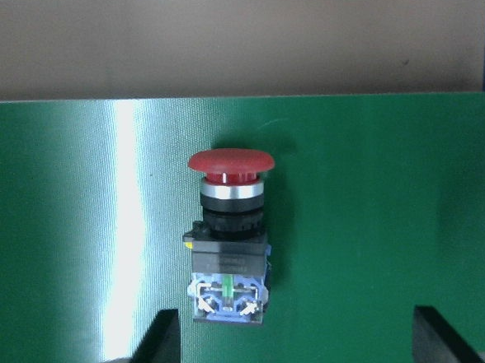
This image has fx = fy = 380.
the red button seen at 224,165 horizontal side vs hand ... Left
forward gap from the gripper tips along the gripper's axis to the red button seen at 224,165 ... 1.9 cm
the red button seen at 224,165 height off gripper centerline, wrist view ... Up: 6.2 cm
